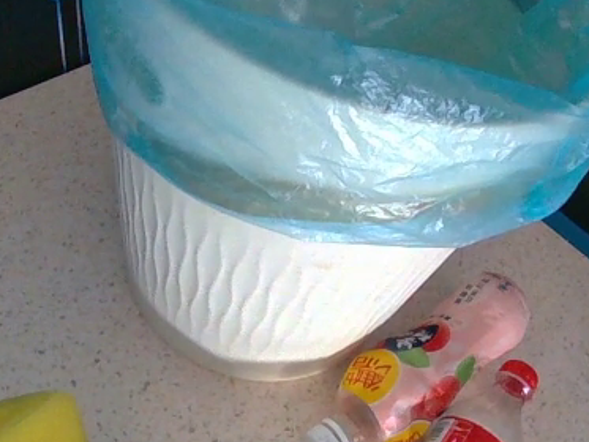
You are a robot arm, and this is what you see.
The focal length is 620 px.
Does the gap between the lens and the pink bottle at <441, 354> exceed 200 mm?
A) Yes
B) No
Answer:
A
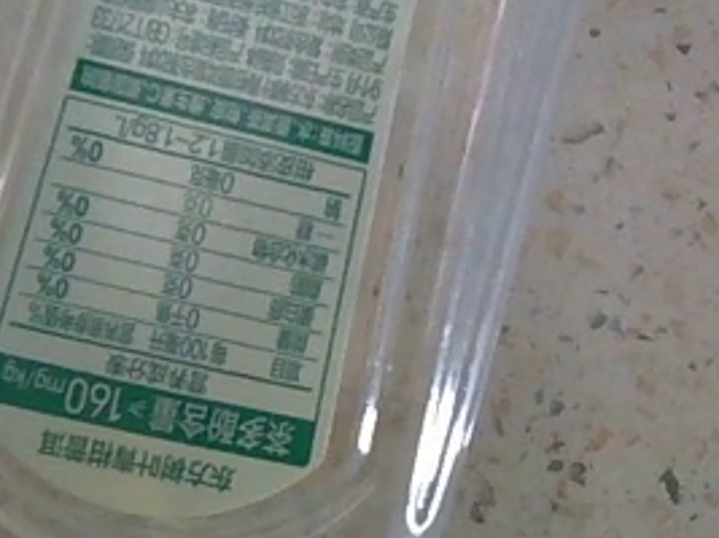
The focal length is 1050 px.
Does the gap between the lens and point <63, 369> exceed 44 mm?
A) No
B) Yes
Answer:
B
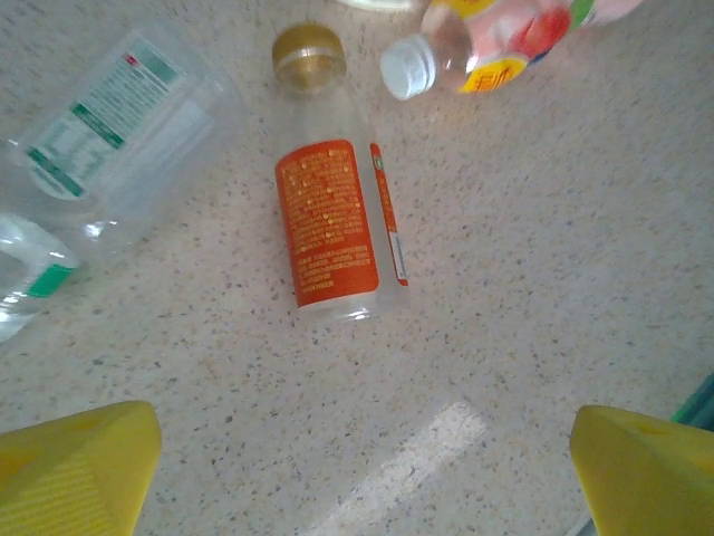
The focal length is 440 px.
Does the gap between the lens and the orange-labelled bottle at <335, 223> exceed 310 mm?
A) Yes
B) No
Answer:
B
